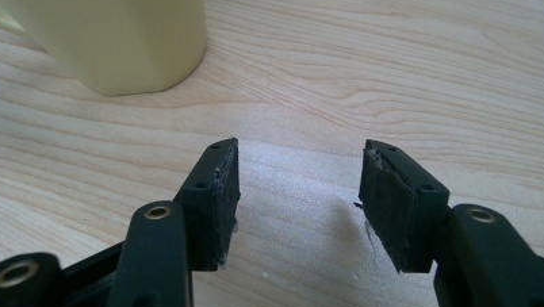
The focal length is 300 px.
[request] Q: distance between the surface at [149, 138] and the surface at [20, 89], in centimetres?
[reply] 7.6 cm
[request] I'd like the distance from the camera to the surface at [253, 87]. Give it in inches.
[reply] 5.8 in
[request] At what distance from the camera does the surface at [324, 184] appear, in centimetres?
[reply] 12.2 cm
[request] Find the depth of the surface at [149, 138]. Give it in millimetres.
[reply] 134 mm
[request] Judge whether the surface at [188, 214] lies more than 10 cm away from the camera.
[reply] No
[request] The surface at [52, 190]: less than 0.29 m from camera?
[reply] Yes
